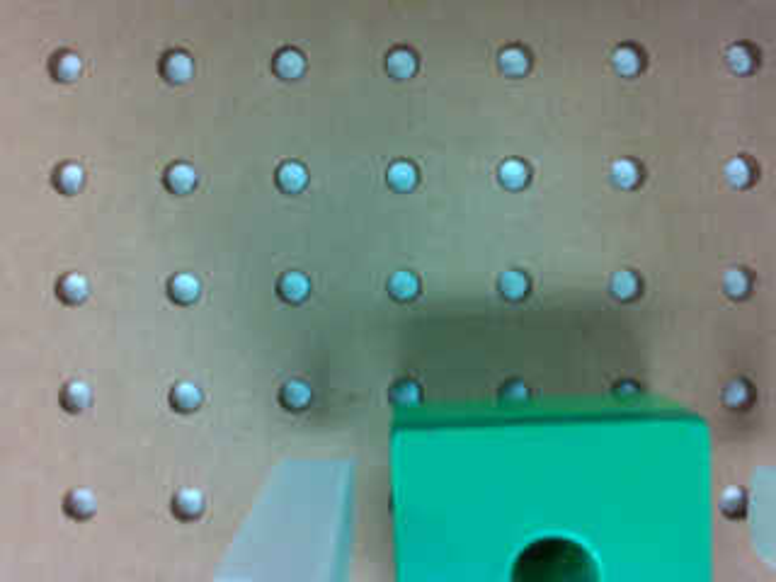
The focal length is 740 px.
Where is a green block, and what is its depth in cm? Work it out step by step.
Pixel: (571, 488)
Edges: (394, 487), (709, 487)
Apparent size = 709 − 394 = 315 px
Real size ≈ 5.8 cm
Depth = focal length × real size ÷ apparent size = 740 × 5.8 ÷ 315 = 13.6 cm
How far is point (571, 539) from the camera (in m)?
0.14
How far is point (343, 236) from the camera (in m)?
0.17
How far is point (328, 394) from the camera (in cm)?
17.0
